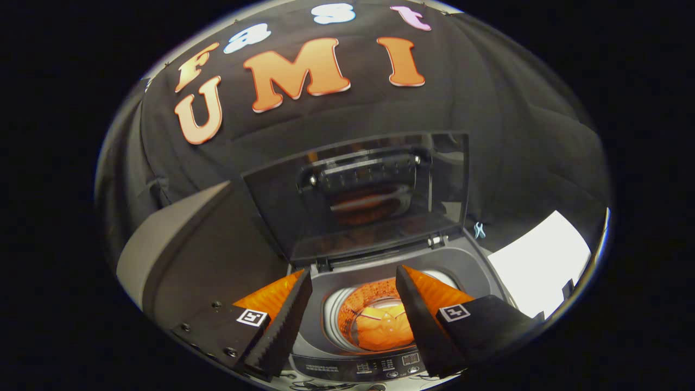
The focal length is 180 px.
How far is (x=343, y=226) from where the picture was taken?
31.5 cm

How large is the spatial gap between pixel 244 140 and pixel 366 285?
0.709m

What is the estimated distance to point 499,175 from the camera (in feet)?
2.429

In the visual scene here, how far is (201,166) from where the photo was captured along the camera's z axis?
613mm

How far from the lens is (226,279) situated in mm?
190

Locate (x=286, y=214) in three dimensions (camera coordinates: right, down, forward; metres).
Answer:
(-0.112, 0.023, 0.294)

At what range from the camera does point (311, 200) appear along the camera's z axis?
281 mm

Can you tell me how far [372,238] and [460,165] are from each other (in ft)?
0.716

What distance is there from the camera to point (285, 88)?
1.571 feet

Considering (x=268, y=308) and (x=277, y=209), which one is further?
(x=277, y=209)

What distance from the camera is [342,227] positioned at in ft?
1.039

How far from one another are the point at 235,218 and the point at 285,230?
0.324ft

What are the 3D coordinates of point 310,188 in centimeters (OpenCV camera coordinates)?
(-6.4, -2.5, 26.8)

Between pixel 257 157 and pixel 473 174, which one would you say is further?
pixel 473 174

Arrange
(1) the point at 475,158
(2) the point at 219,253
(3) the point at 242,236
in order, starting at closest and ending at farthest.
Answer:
1. (2) the point at 219,253
2. (3) the point at 242,236
3. (1) the point at 475,158

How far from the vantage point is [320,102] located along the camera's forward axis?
20.95 inches

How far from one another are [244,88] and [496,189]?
139.2 cm

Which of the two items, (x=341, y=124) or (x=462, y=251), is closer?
(x=462, y=251)

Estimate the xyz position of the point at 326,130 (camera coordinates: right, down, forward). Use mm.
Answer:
(-94, -305, 596)

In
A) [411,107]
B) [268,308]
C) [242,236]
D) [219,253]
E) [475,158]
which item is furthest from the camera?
[475,158]

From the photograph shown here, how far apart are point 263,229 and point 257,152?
46.6cm

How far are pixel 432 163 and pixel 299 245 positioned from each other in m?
0.295

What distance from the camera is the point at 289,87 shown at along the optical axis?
480 mm
